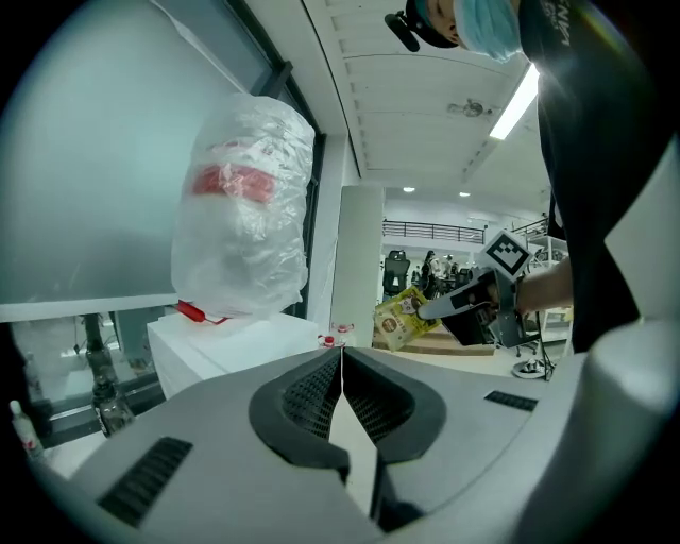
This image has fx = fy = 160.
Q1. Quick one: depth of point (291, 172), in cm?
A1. 25.5 cm, roughly.

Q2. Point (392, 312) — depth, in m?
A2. Looks like 0.252 m.

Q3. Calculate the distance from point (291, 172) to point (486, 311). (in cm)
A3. Just about 39.1 cm.

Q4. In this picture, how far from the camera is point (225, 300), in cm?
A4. 21.0 cm.

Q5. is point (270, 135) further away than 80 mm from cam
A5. yes

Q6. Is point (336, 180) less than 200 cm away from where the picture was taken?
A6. yes

